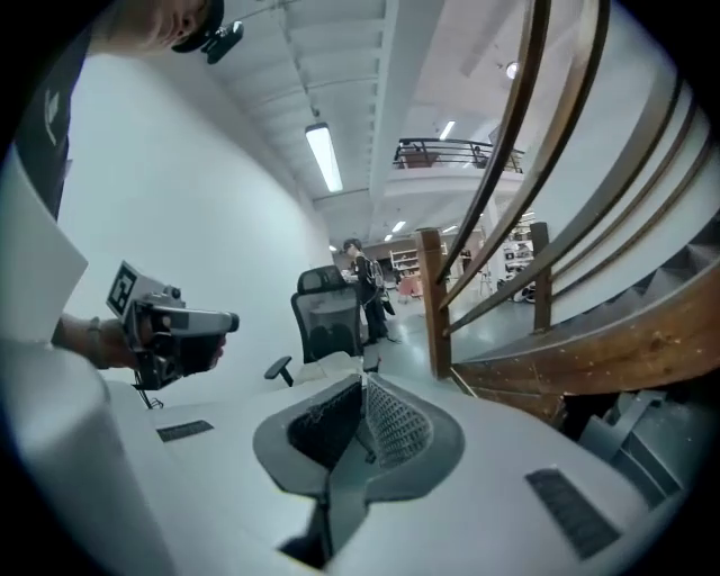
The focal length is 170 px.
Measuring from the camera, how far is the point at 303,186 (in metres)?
2.539

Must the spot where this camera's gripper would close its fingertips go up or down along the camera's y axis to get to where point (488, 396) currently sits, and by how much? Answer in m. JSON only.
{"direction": "down", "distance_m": 0.655}

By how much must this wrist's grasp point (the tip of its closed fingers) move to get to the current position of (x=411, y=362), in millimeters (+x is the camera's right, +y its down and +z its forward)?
(585, 826, 1762)

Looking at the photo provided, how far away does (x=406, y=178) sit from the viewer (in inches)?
120.96

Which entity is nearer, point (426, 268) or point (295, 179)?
point (426, 268)

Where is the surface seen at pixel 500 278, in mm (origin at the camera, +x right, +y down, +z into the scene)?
(3376, -252, 3474)

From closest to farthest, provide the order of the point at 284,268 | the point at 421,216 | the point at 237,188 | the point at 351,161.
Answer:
the point at 237,188
the point at 284,268
the point at 351,161
the point at 421,216

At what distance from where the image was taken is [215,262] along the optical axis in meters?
0.747

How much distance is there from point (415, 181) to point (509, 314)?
3.242 metres

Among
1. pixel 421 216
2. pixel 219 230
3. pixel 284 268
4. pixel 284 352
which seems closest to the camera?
pixel 219 230

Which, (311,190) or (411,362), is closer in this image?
(411,362)

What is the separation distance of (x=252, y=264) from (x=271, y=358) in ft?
2.286

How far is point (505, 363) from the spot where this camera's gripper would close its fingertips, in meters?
1.038

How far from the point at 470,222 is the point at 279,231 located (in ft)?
5.463

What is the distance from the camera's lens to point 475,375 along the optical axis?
3.342 feet

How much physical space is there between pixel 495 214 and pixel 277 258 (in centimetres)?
465.2

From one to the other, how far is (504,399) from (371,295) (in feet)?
6.558

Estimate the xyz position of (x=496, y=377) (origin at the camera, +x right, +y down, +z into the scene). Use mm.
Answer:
(793, 525, 775)

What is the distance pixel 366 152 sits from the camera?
6.569 ft

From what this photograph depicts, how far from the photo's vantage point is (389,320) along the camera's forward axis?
11.909 feet

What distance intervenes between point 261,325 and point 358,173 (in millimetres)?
2748

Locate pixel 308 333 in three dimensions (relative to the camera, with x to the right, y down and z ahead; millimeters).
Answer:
(-408, 342, 1232)

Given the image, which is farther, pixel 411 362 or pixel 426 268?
pixel 411 362

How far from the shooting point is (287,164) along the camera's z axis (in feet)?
6.117

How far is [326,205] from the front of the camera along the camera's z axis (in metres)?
3.355

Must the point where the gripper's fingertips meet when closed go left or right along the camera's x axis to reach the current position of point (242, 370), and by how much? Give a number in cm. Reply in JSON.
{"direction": "left", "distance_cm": 67.8}

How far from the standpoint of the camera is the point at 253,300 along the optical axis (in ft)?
3.442
